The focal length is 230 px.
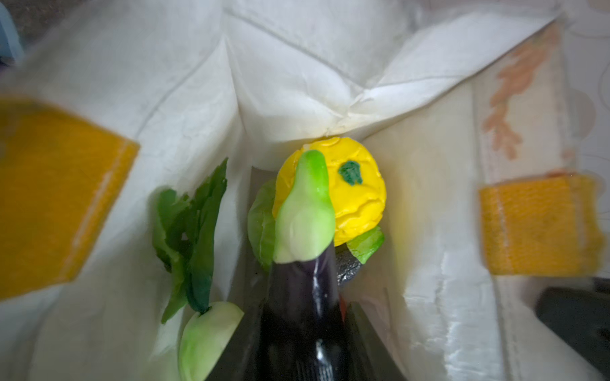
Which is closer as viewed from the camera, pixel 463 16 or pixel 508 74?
pixel 463 16

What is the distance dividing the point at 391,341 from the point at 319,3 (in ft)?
0.593

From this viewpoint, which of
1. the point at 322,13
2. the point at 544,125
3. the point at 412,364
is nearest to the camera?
the point at 322,13

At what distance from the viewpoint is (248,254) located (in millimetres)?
224

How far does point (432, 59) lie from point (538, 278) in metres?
0.098

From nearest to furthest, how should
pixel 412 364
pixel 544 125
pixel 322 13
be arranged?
pixel 322 13 → pixel 544 125 → pixel 412 364

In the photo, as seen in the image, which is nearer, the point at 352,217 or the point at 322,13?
the point at 322,13

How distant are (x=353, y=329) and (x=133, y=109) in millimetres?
92

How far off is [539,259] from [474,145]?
52 millimetres

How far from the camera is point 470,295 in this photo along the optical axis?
11.6cm

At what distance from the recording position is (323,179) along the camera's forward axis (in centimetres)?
8.8

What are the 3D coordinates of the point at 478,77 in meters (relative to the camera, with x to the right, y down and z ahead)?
(0.082, -0.050, 0.107)

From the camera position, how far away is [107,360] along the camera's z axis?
0.271 feet

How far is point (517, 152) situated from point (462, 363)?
10.2cm

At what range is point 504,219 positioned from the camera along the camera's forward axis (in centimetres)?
10.3

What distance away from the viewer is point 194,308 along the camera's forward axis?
13.3cm

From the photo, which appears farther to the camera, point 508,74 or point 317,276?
point 508,74

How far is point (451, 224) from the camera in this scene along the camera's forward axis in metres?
0.118

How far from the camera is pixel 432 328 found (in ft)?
0.423

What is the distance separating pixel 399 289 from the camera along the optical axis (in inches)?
5.69

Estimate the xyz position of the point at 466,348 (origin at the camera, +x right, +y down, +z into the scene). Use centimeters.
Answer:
(8.3, 7.6, 11.7)

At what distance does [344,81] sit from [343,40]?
0.015 metres

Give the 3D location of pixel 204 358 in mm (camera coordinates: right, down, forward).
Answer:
(-57, 89, 128)
